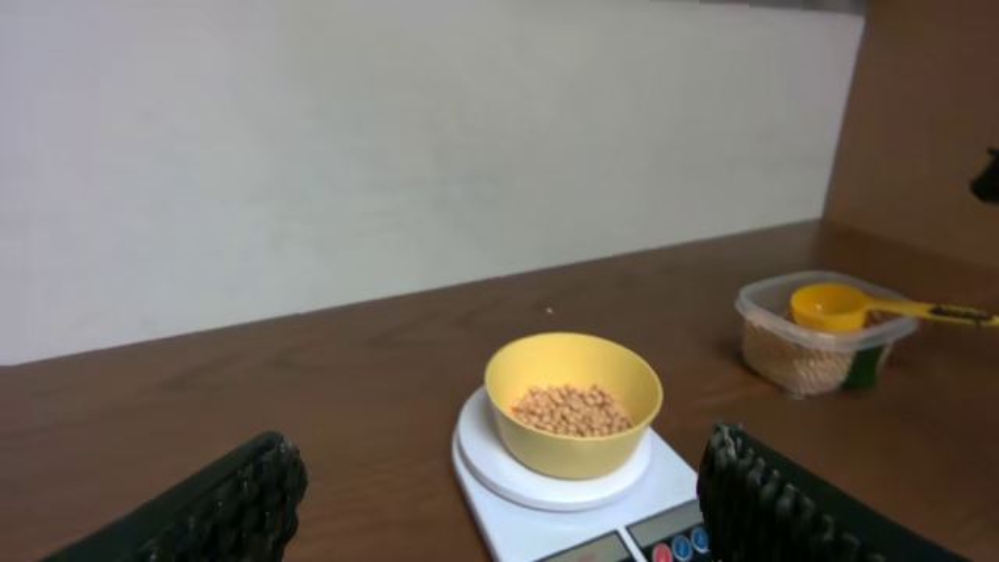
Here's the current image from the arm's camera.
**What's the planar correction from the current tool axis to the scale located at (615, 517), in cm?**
Aligning the claw with the scale located at (615, 517) in the gripper's frame takes 7.0cm to the right and 19.8cm down.

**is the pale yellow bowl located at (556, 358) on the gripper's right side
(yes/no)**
Yes.

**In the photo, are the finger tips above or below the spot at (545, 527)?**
The finger tips appear above the spot at (545, 527) in the photo.

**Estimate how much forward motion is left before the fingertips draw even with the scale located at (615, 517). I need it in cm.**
Something like 14.8cm.

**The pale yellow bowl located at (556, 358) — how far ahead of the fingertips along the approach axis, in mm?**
The pale yellow bowl located at (556, 358) is 261mm ahead.

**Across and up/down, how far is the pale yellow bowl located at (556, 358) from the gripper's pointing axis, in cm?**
Aligning the claw with the pale yellow bowl located at (556, 358) in the gripper frame takes 4.1cm to the right and 15.7cm down.

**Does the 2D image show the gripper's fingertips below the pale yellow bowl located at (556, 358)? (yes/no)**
Yes.

